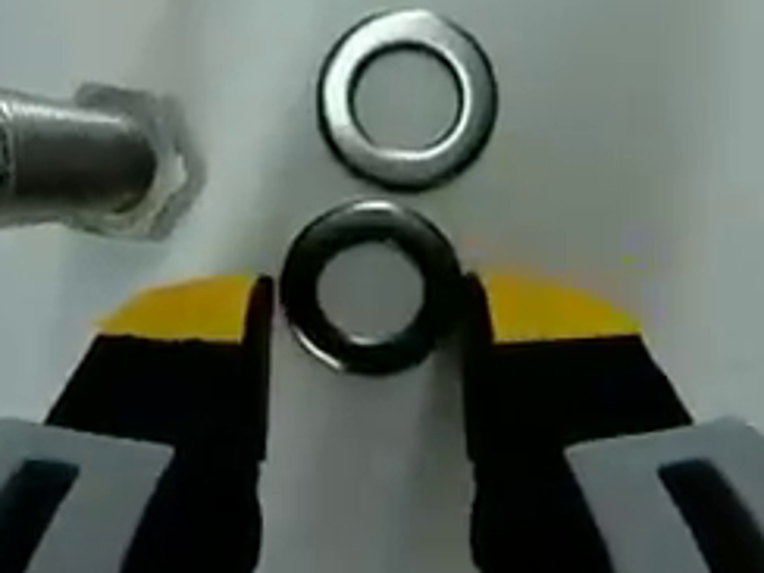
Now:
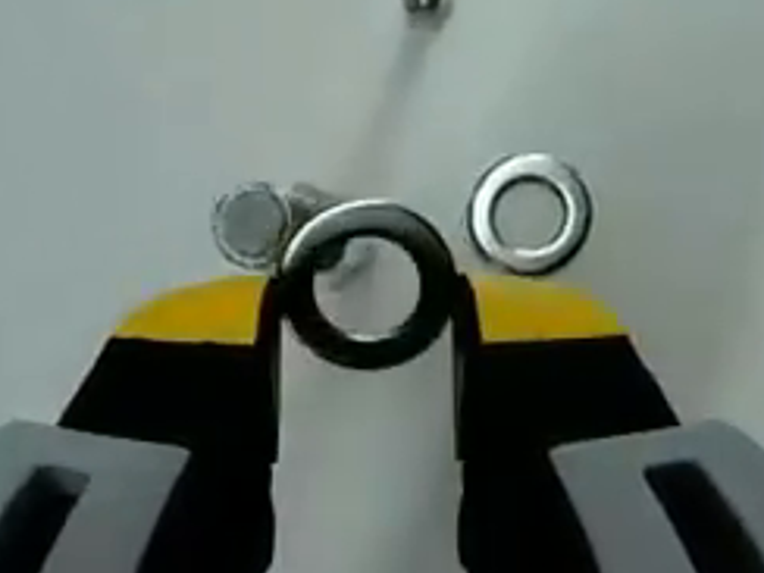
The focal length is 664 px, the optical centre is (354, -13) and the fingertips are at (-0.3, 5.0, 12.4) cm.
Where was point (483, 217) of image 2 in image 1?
[340, 100]
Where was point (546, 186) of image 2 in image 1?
[430, 56]
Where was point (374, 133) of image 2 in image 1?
out of view
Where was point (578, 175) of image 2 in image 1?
[474, 40]
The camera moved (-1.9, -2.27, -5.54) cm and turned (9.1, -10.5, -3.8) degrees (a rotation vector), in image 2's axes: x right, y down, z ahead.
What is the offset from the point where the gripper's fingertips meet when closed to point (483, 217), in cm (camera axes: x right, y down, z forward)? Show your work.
Same point in image 1: (340, 100)
Lens distortion: too large to triangulate
Depth by eye ≈ 18.5 cm
Right of the camera ≈ 3.8 cm
Down from the camera ≈ 6.8 cm
From the fingertips = (right, down, depth) - fingertips = (3.8, 6.8, 18.5) - (-0.3, 5.0, 12.4) = (4.1, 1.8, 6.1) cm
Between the fingers? no
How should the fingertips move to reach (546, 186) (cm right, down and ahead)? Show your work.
Same point in image 1: (430, 56)
Lens distortion: too large to triangulate
Depth by eye ≈ 18.6 cm
Right of the camera ≈ 5.7 cm
Down from the camera ≈ 5.9 cm
From the fingertips = (right, down, depth) - fingertips = (5.7, 5.9, 18.6) - (-0.3, 5.0, 12.4) = (6.0, 0.9, 6.2) cm
Between the fingers? no
